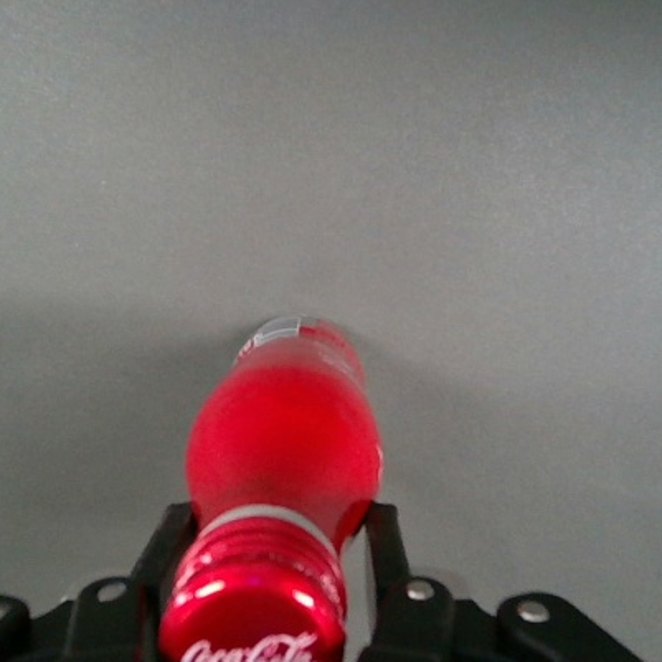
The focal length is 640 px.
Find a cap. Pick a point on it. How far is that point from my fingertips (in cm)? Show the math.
Where the fingertips would meet: pixel (273, 538), depth ~ 15.5 cm
Cap: pixel (253, 624), depth ~ 9.9 cm
Forward = object depth - fingertip depth = 9.9 - 15.5 = -5.6 cm
Right of the fingertips ~ 0.0 cm
Down from the fingertips ~ -0.6 cm
Distance = sqrt(forward**2 + right**2 + down**2) = sqrt((-5.6)**2 + 0.0**2 + (-0.6)**2) = 5.6 cm
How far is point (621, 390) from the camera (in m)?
0.279
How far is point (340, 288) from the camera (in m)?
0.271
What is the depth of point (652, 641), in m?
0.296
